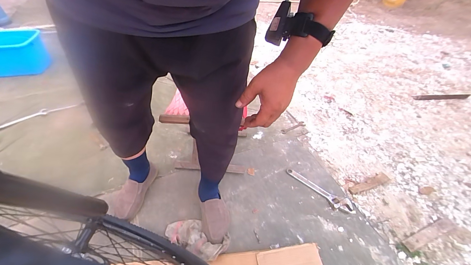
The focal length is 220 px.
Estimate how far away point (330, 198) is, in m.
0.907
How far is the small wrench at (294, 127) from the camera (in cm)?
120.9
